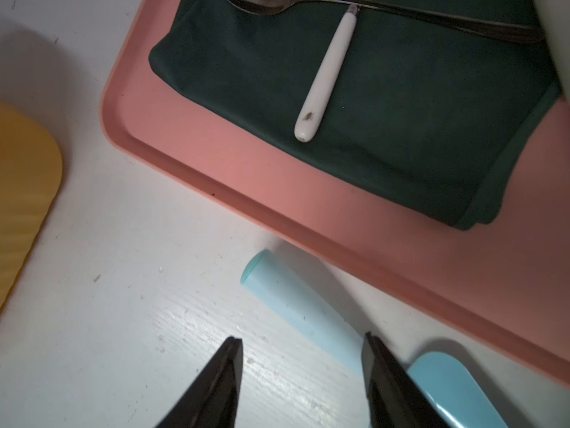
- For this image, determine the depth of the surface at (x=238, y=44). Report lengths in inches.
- Roughly 6.9 in
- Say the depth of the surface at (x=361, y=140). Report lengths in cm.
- Roughly 15.4 cm
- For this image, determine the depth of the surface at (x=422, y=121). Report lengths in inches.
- Roughly 5.8 in
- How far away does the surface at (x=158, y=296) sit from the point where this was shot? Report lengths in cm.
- Roughly 19.1 cm
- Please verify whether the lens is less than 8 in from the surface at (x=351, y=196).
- Yes
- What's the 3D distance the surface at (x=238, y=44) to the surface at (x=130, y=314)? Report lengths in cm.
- Roughly 20.8 cm
